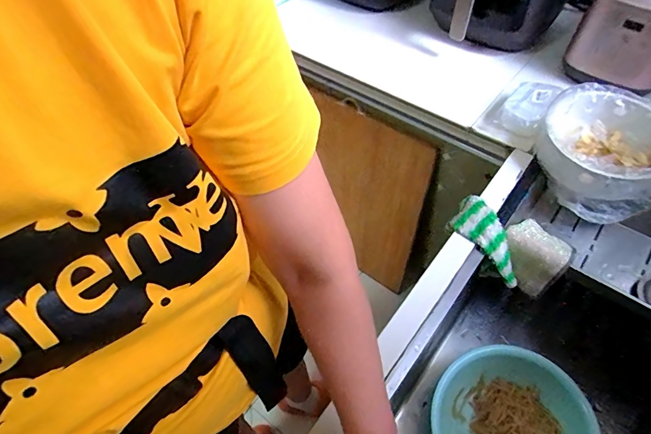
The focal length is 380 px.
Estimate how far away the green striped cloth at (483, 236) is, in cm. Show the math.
Endpoints: (452, 218), (517, 284)
Physical span: about 15.1 cm
Span in the image = sqrt((517 - 452)^2 + (284 - 218)^2) = 93 px
Depth = focal length * physical span / span in the image = 380 * 15.1 / 93 = 61.7 cm
